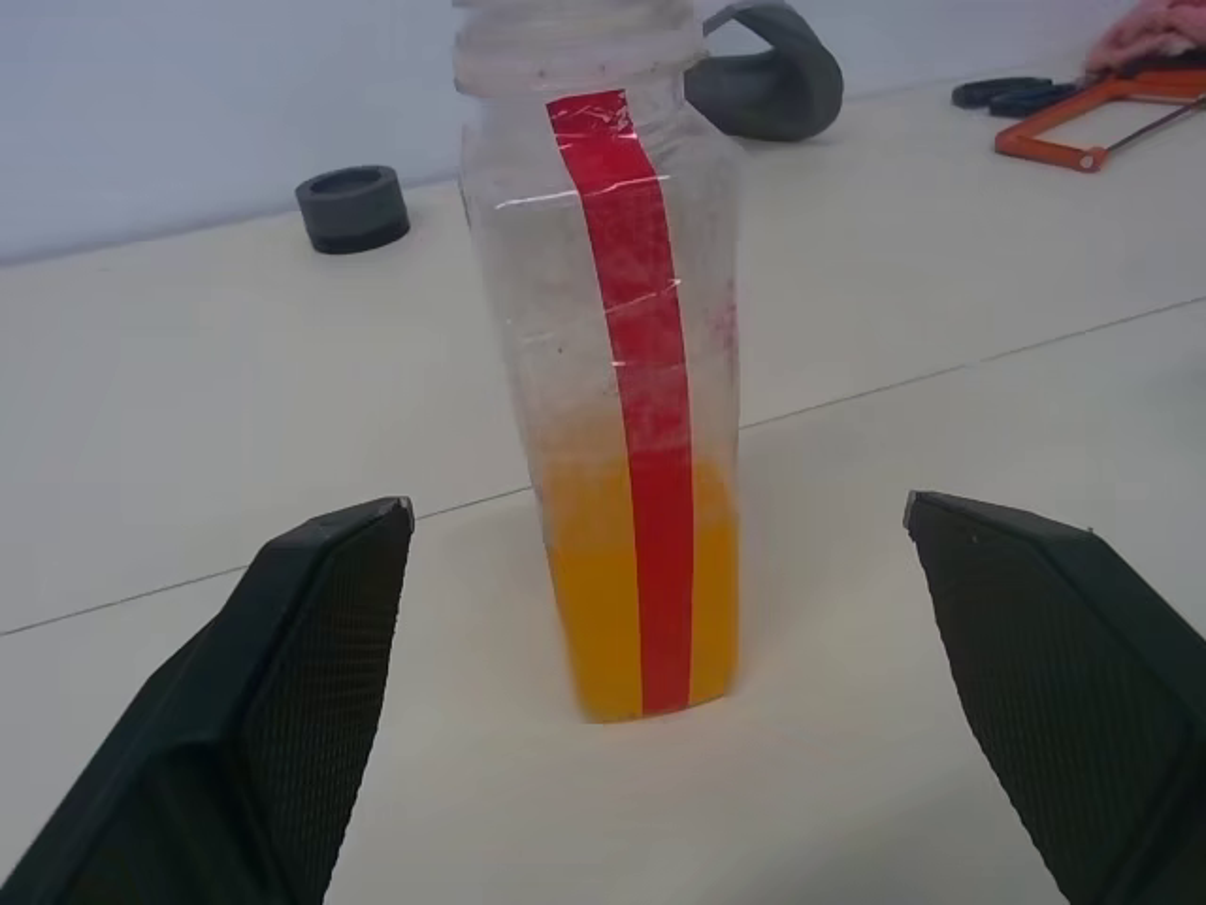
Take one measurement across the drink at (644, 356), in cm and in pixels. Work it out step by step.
Actual size ≈ 4.2 cm
Edges: (505, 363), (738, 352)
Apparent size = √((738 − 505)² + (363 − 352)²) = 233 px
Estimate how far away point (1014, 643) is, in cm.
7.9
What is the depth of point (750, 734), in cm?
17.6
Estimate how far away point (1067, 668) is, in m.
0.070
